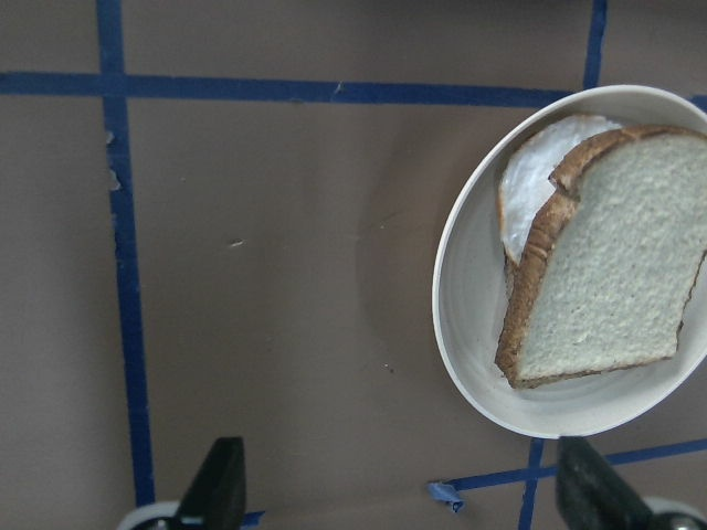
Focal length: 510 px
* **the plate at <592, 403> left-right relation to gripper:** Right.
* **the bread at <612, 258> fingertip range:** 16.4 centimeters.
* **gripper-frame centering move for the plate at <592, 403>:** Right: 13.3 centimeters, then down: 4.5 centimeters.
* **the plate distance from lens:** 31.7 centimeters.
